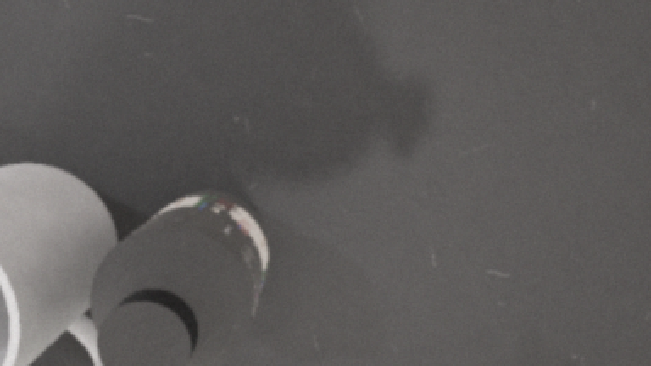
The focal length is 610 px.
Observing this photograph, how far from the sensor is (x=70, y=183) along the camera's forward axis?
303mm

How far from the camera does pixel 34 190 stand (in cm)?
27.1

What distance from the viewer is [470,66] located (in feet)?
1.012

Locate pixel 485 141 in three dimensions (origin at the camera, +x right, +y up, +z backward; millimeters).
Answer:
(82, 21, -314)

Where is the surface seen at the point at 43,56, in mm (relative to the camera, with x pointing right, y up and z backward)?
(-137, 61, -306)

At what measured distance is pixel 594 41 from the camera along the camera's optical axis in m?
0.307

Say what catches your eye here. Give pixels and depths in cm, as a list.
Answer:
- bottle (180, 290): 21.2 cm

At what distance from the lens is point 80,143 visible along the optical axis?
0.312 metres

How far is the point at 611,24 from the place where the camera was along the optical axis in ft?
1.004

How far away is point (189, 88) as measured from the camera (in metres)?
0.309

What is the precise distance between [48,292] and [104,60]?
0.404ft

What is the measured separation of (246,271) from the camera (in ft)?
0.778
